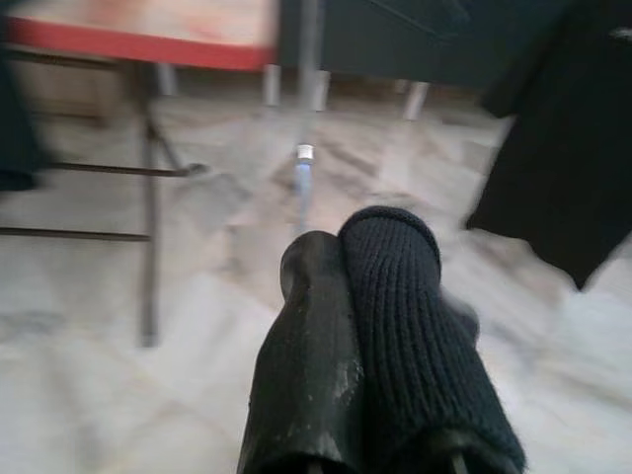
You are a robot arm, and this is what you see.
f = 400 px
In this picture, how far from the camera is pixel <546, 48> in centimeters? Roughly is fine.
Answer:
~80 centimeters
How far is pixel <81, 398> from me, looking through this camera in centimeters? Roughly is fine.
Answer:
~76 centimeters
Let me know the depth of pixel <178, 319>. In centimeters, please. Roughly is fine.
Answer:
~87 centimeters
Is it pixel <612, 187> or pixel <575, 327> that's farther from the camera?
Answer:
pixel <575, 327>
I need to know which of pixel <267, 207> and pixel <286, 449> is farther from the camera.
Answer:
pixel <267, 207>
